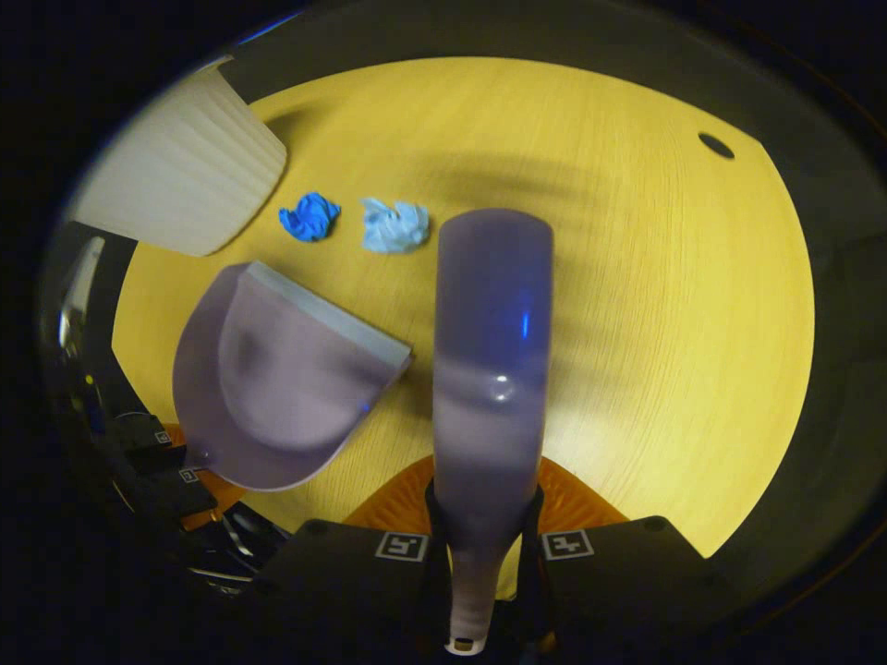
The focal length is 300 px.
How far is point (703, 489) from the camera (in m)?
0.169
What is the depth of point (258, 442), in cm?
18.8
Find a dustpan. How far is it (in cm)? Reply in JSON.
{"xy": [281, 397], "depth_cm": 19.4}
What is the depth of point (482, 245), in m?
0.081
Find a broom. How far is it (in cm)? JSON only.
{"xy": [492, 351], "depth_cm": 8.2}
